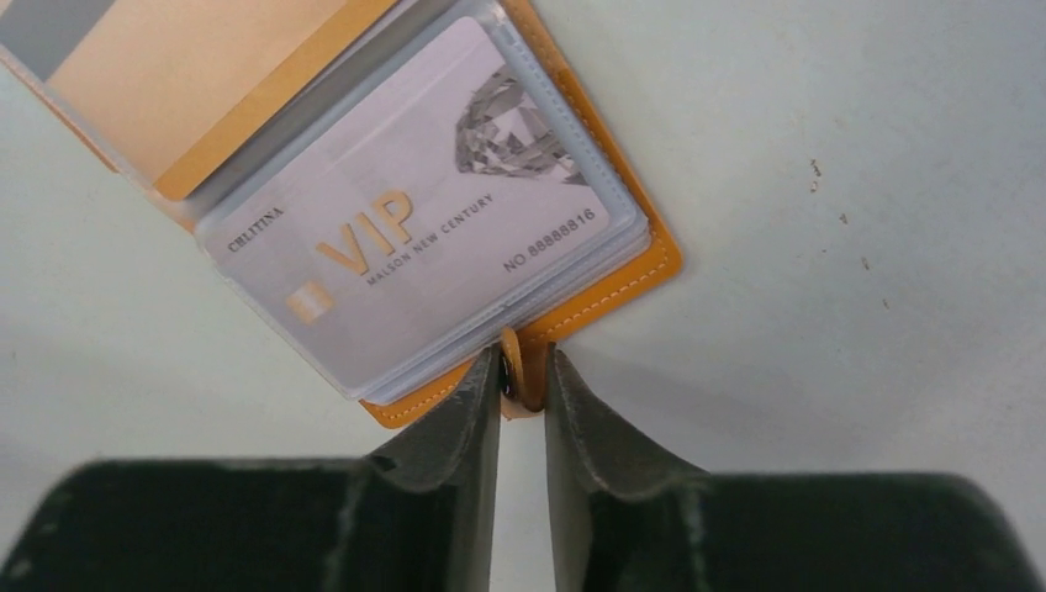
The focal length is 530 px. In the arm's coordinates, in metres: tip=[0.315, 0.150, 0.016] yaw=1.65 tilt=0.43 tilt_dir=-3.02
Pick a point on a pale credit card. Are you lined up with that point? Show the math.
Pale credit card: at (433, 202)
Going straight down, the gripper lands at: (521, 356)
Offset right in the image: about -0.020 m
Offset up in the image: about 0.047 m
Image right, in the arm's axes = (cos(yaw), sin(yaw)) = (cos(1.65), sin(1.65)) = (-0.079, 0.997)
Image up, in the arm's axes = (-sin(yaw), cos(yaw)) = (-0.997, -0.079)
Move = offset right * image right + offset up * image up = -0.020 * (-0.079, 0.997) + 0.047 * (-0.997, -0.079) = (-0.045, -0.024) m
Target = tip + move = (0.315, 0.150) + (-0.045, -0.024) = (0.270, 0.126) m
Distance to move = sqrt((-0.045)^2 + (-0.024)^2) = 0.051 m
Lined up (within 0.02 m)? 0.051 >= 0.02, so no
